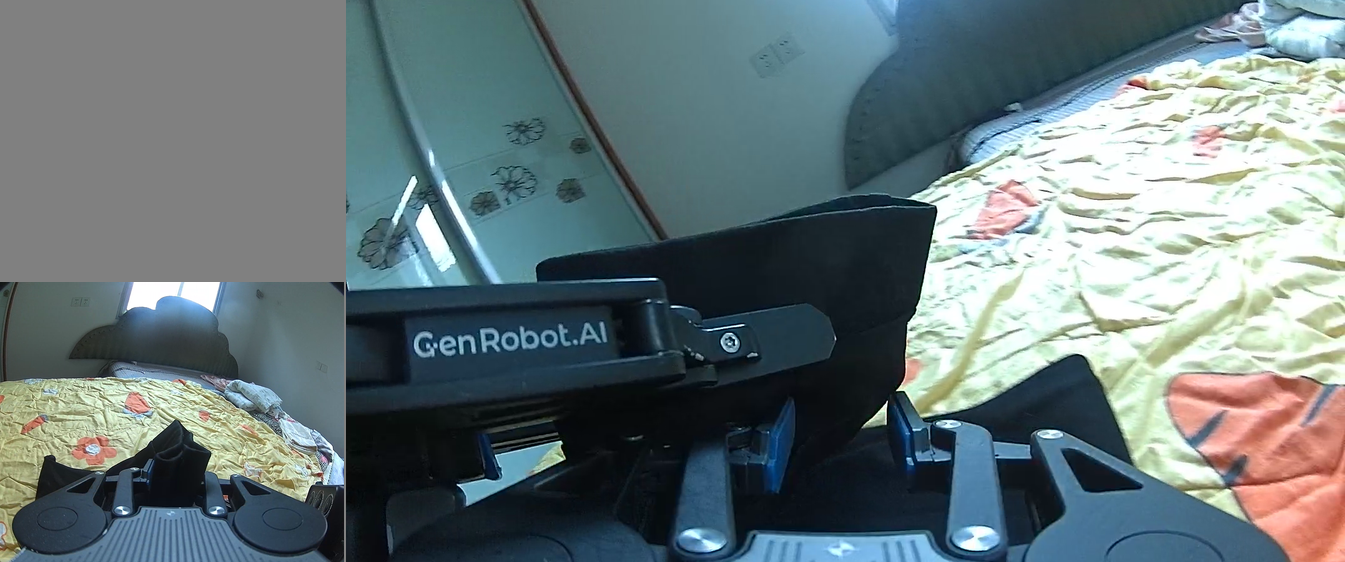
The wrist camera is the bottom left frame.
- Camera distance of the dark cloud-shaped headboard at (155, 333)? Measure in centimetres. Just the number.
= 135.5
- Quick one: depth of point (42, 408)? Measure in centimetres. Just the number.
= 38.7
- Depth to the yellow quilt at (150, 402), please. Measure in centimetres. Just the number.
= 59.7
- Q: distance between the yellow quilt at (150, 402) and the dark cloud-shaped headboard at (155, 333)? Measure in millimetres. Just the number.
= 1101
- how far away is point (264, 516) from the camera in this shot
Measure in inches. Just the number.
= 1.9
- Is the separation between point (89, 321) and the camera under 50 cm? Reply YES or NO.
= NO
